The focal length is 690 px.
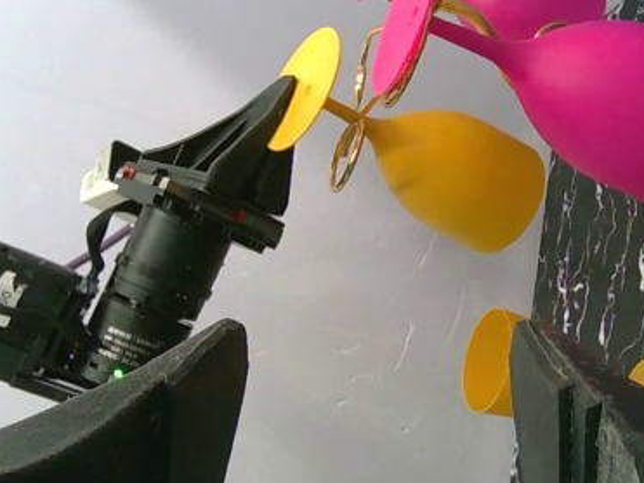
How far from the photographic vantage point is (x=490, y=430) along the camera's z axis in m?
0.80

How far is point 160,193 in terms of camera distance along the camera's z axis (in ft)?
1.24

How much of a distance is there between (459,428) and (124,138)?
1.641 ft

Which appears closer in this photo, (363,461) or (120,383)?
(120,383)

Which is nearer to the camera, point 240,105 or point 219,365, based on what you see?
point 219,365

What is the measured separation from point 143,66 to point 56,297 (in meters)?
0.47

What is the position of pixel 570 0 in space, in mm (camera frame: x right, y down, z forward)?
(175, -170, 466)

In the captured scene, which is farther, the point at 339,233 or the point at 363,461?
the point at 339,233

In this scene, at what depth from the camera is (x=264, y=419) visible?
0.74 metres

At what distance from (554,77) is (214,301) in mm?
527

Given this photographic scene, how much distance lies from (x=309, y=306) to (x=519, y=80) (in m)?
0.51

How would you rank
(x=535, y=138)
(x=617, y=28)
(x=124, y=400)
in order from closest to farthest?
(x=124, y=400), (x=617, y=28), (x=535, y=138)

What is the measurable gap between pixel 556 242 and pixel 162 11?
0.53 m

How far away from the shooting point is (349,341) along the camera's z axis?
0.78m

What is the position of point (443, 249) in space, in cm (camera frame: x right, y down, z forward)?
(15.1, 1.0, 83.4)

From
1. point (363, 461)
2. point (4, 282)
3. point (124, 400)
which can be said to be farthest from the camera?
point (363, 461)

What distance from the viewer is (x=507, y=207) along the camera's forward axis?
41.9cm

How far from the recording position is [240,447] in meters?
0.73

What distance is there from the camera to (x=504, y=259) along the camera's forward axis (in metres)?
0.85

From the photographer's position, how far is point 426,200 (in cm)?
41.9

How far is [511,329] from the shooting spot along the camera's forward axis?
1.719 feet

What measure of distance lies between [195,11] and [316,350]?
1.370 feet

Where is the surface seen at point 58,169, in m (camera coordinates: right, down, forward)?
(-0.272, -0.075, 0.753)
